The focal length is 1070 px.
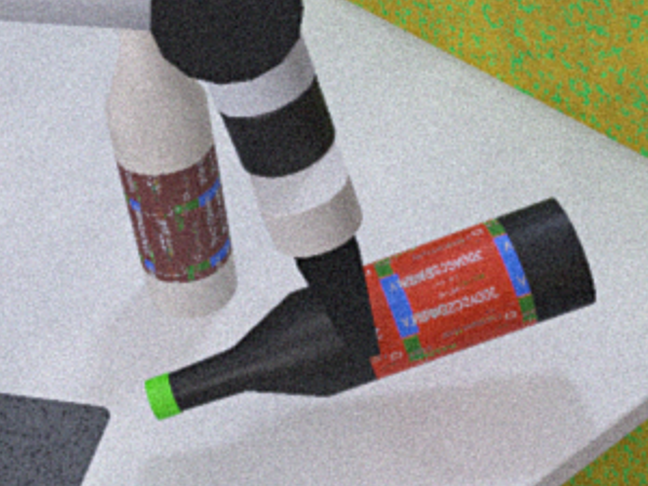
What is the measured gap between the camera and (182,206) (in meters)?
0.795

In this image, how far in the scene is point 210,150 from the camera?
0.791 meters

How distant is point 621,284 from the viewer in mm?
870

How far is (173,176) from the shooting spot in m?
0.775

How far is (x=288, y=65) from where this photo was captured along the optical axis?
58.9 centimetres

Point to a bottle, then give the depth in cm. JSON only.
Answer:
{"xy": [409, 314], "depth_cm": 69.8}
